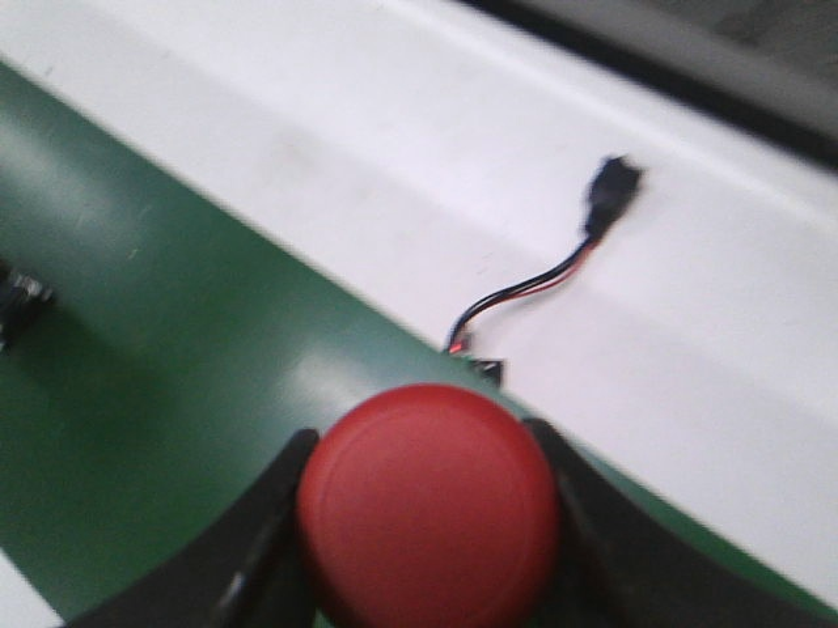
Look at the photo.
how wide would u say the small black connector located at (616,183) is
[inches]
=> 0.7 inches
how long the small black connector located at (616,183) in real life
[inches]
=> 1.4 inches
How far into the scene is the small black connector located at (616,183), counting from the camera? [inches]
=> 11.7 inches
